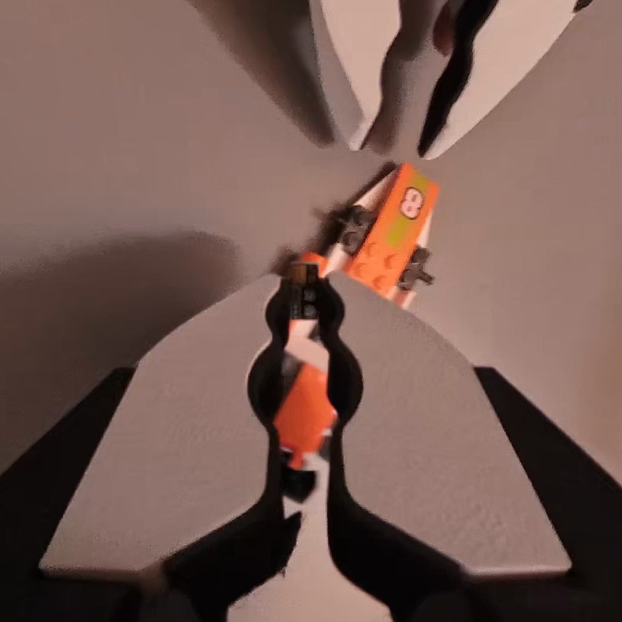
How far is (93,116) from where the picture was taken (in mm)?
169

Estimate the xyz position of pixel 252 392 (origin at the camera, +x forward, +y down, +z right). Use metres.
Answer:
(0.092, 0.014, -0.010)

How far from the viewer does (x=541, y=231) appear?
215mm

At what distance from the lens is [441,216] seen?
0.666 feet

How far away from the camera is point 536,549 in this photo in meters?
0.066

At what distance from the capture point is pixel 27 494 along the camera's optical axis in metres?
0.072

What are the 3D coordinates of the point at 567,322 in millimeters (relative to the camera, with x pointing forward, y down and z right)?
(219, 5, 105)

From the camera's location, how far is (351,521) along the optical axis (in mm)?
70

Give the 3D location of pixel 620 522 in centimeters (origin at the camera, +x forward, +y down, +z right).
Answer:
(6.9, 2.7, 4.0)

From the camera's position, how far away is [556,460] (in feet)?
0.256

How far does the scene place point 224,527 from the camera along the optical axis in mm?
68

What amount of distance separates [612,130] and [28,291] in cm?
23.2

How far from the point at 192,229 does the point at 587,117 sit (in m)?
0.167

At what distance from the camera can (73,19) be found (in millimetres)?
167
